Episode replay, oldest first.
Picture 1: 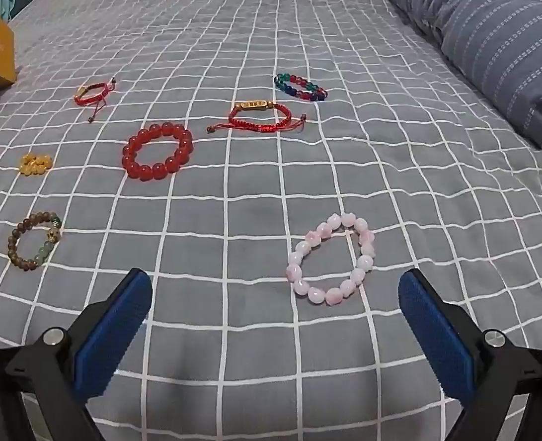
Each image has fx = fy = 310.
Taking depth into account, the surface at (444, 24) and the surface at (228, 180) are fifty-eight centimetres apart.
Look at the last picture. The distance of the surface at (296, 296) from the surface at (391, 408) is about ten centimetres.
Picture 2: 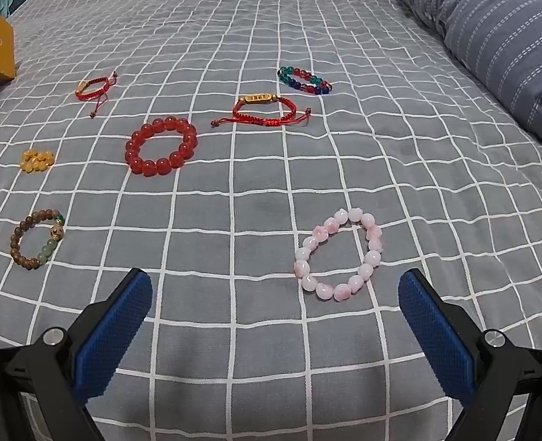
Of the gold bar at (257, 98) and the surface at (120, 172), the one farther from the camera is the gold bar at (257, 98).
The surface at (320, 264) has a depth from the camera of twenty-two centimetres.
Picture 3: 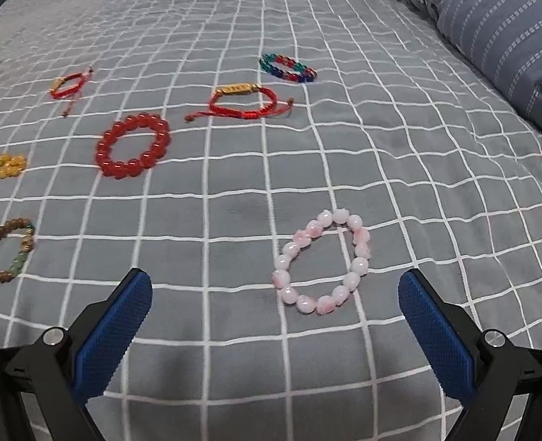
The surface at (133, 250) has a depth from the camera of twenty centimetres.
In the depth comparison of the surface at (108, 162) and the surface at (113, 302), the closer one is the surface at (113, 302).
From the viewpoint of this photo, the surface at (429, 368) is fifteen centimetres away.
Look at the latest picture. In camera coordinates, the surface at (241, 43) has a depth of thirty-eight centimetres.
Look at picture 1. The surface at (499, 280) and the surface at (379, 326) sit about thirteen centimetres from each other.
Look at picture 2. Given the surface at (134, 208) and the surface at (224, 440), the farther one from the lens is the surface at (134, 208).
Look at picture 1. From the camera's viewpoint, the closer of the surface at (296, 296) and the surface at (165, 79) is the surface at (296, 296).
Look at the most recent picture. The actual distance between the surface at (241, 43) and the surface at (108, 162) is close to twenty-seven centimetres.
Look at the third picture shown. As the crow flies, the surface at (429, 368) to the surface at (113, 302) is seventeen centimetres.
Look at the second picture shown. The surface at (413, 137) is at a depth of thirty centimetres.
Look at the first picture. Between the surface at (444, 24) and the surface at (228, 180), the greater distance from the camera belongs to the surface at (444, 24).
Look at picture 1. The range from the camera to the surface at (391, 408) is fifteen centimetres.
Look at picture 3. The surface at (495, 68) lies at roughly thirty-one centimetres from the camera.
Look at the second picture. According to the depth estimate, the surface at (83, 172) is twenty-five centimetres from the camera.
